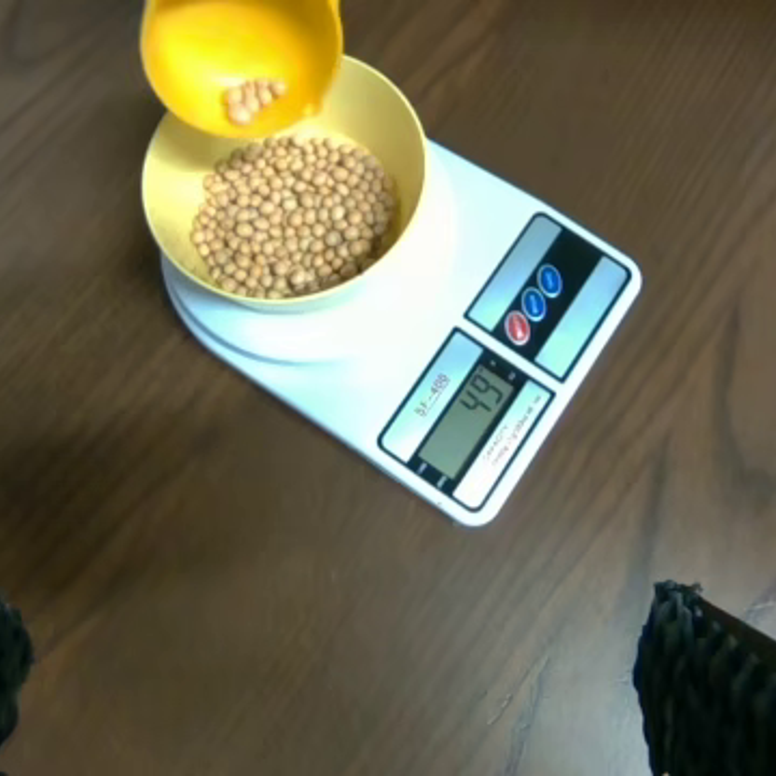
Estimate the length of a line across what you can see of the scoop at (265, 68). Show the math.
Actual size: about 6.4 cm
Edge pixels: (145, 68), (337, 68)
Size in the image = 337 - 145 = 192 px
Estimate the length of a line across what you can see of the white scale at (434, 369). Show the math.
Actual size: about 15.0 cm
Edge pixels: (310, 417), (477, 166)
Size in the image = sqrt((477 - 310)^2 + (417 - 166)^2) = 301 px
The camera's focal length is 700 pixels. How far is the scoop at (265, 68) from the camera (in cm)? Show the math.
Distance = focal length * actual size / size in the image = 700 * 6.4 / 192 = 23.3 cm
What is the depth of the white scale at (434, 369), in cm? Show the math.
Distance = focal length * actual size / size in the image = 700 * 15.0 / 301 = 34.9 cm
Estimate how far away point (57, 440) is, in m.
0.346
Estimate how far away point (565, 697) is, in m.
0.292
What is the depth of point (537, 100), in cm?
38.3
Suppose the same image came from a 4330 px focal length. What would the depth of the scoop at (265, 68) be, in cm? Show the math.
Distance = focal length * actual size / size in the image = 4330 * 6.4 / 192 = 144.3 cm
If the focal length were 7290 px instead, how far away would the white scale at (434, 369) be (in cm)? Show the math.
Distance = focal length * actual size / size in the image = 7290 * 15.0 / 301 = 363.3 cm
